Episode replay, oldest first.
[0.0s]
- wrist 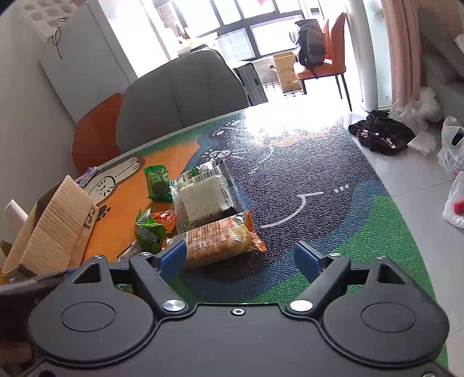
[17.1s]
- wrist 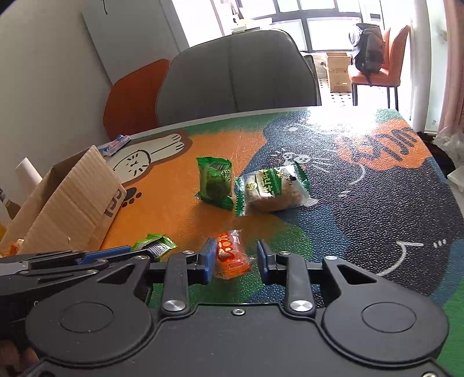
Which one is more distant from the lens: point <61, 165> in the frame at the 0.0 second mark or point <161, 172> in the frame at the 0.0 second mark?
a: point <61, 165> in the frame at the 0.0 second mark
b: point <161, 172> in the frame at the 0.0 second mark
a

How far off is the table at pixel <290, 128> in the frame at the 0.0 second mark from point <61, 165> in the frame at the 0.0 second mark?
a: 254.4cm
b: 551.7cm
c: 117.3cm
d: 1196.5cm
c

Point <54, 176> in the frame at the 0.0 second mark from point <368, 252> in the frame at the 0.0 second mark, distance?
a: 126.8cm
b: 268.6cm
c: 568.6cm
a

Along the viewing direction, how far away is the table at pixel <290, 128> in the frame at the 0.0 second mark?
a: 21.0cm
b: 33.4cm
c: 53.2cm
b

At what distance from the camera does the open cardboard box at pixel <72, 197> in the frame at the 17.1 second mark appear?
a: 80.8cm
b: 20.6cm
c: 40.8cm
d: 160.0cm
b

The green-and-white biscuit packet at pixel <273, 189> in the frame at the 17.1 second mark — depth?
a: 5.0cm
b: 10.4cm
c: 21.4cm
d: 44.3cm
c

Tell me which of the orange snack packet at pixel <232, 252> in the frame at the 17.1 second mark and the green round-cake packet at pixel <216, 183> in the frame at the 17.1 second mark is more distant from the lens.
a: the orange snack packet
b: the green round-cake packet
b

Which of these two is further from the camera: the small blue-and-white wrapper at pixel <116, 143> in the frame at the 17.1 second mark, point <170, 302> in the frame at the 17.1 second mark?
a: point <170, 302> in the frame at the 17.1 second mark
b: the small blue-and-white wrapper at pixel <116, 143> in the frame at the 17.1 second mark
b

